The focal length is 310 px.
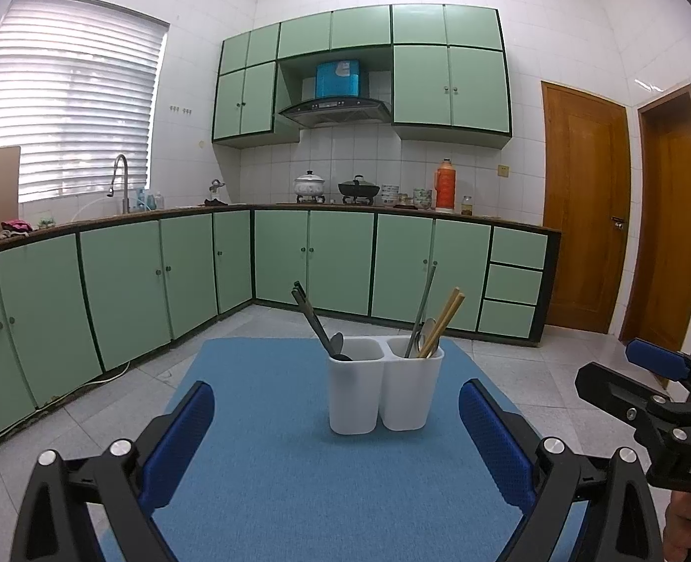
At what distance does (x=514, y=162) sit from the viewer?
1922 mm

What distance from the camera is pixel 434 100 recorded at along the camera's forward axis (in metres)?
1.629

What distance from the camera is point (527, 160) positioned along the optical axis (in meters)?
1.881

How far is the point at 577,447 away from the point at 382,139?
235.2cm

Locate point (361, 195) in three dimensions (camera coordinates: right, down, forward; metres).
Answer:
(0.116, -0.602, 2.073)

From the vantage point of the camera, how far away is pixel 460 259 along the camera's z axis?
1.738 m

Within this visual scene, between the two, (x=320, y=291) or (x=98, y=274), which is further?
(x=320, y=291)

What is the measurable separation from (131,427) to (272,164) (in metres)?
2.349

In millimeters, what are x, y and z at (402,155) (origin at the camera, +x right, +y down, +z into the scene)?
(445, -972, 2196)

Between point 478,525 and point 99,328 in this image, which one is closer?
point 478,525

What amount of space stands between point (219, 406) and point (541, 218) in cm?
238.3

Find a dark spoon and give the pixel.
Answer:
[339, 345]

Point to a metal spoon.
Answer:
[428, 332]

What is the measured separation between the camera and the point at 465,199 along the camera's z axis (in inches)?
68.63

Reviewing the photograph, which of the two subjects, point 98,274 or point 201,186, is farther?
point 201,186

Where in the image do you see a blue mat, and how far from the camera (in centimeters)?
(317, 494), 27.3 centimeters

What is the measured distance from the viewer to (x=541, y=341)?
1800mm

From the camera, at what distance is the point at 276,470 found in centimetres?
30.2

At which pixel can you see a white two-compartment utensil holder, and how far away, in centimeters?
(384, 387), 36.9 centimeters

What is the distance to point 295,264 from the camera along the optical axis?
2.123 metres

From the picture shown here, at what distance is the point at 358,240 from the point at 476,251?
734 millimetres
